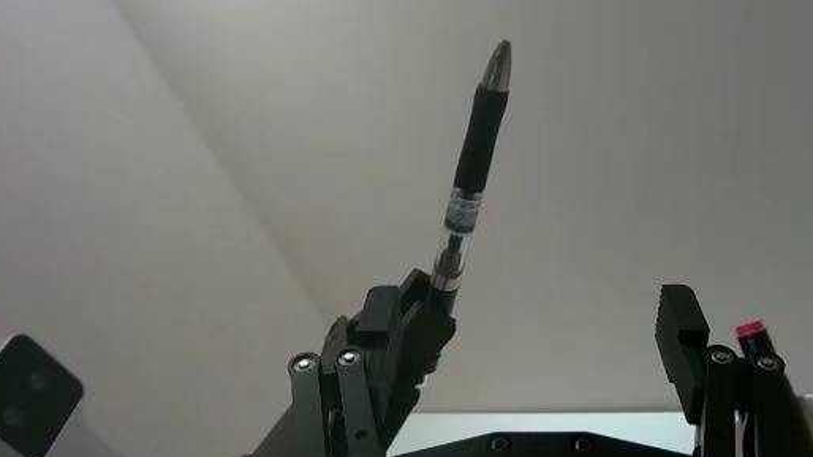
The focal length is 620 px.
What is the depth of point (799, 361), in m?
0.45
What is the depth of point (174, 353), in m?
0.85
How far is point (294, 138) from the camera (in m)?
0.78
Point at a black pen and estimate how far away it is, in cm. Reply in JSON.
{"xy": [492, 90], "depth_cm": 20.8}
